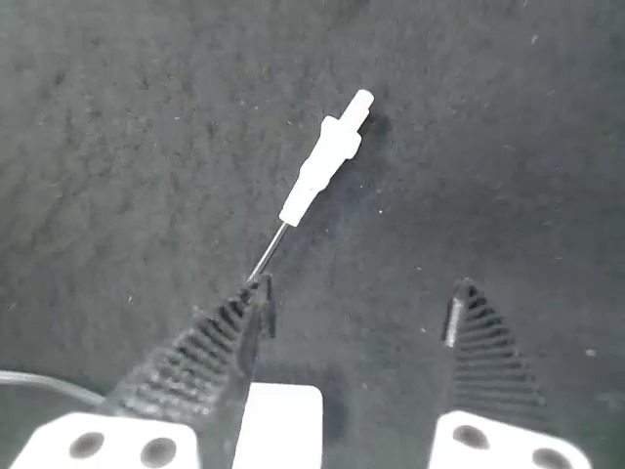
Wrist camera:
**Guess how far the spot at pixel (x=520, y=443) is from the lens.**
About 7.5 cm.

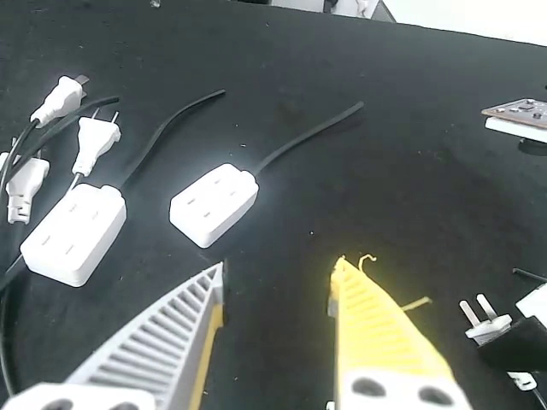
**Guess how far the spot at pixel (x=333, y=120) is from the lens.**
About 31.1 cm.

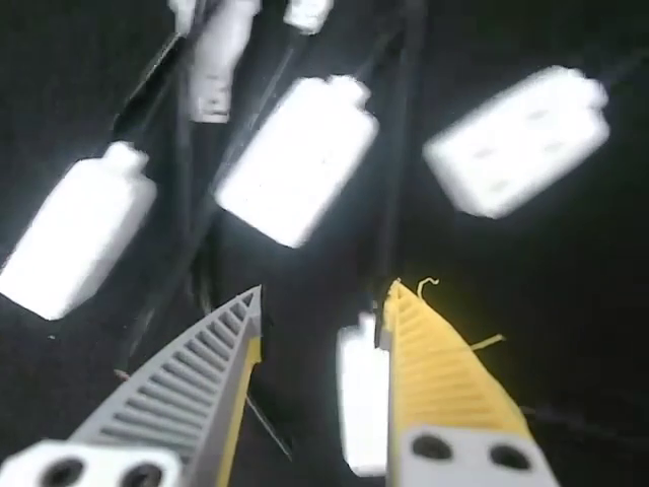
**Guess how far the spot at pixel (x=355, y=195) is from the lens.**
About 16.2 cm.

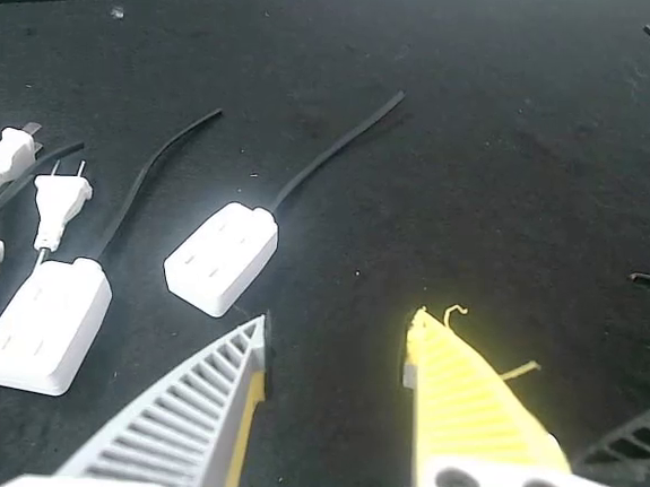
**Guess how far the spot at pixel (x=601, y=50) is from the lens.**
About 38.6 cm.

